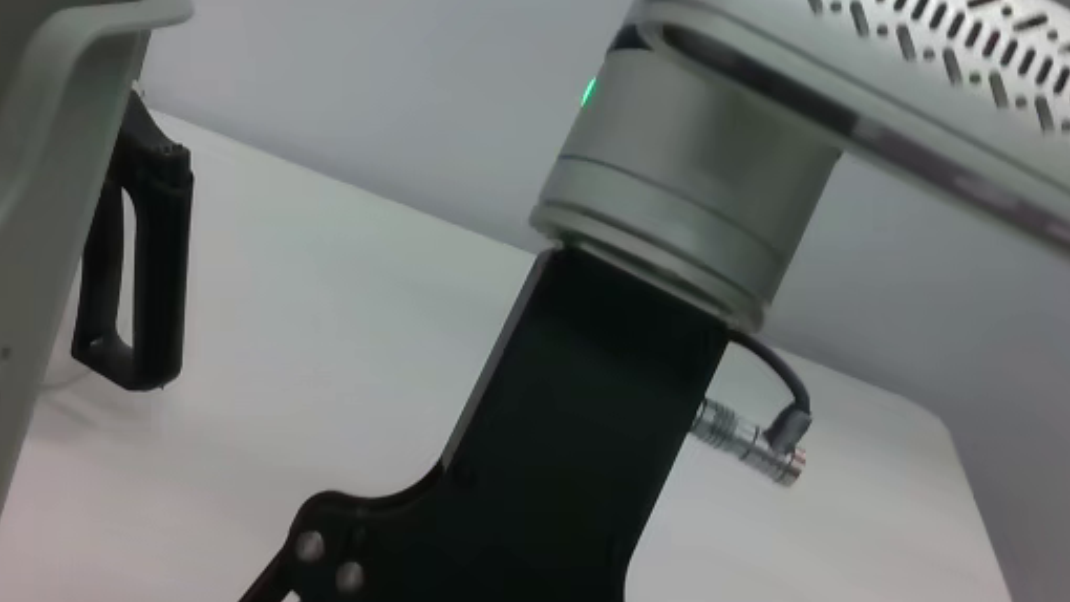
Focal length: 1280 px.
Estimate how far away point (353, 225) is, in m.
0.780
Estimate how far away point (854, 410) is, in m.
0.759
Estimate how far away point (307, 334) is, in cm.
60.7
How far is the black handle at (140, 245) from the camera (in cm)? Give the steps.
True span ≈ 9.6 cm
Edge pixels: (123, 387), (156, 127)
Span in pixels = √((156 − 123)² + (387 − 127)²) = 262 px
Depth = focal length × true span / span in pixels = 1280 × 9.6 / 262 = 46.9 cm
